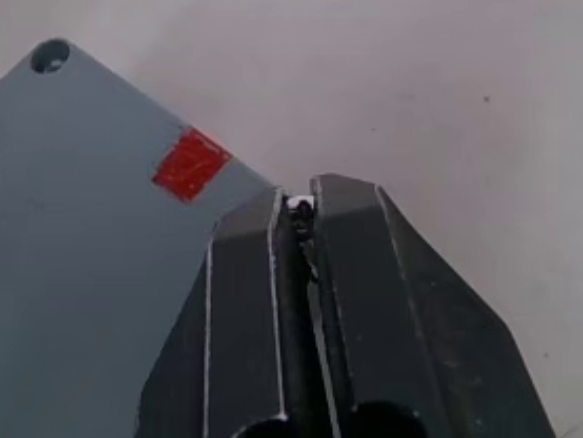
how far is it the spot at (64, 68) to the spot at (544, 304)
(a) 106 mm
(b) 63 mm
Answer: a
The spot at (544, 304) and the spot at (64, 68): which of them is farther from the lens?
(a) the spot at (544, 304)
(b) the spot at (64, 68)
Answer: a
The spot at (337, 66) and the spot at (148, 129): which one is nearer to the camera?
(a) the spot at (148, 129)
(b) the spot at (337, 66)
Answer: a
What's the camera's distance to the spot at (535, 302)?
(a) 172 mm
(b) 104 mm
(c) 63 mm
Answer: a
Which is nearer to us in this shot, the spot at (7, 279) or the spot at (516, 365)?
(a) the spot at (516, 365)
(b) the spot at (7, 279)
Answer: a
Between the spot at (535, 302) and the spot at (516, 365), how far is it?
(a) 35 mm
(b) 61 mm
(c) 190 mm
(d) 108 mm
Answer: d
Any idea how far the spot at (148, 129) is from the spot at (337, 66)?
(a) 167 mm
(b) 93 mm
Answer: b
